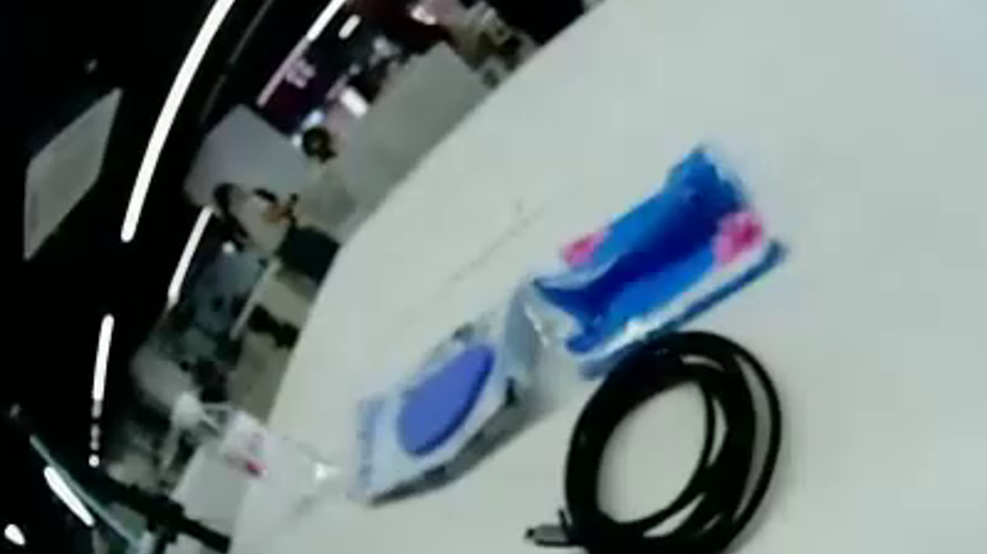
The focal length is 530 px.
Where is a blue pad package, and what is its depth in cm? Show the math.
Pixel: (688, 246)
Edges: (562, 319), (747, 200)
Apparent span = sqrt((747 - 562)^2 + (319 - 200)^2) = 220 px
Real span ≈ 12.2 cm
Distance from the camera = focal length * real span / apparent span = 530 * 12.2 / 220 = 29.4 cm
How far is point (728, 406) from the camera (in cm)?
19.8
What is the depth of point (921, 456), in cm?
14.4
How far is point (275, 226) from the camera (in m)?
3.114
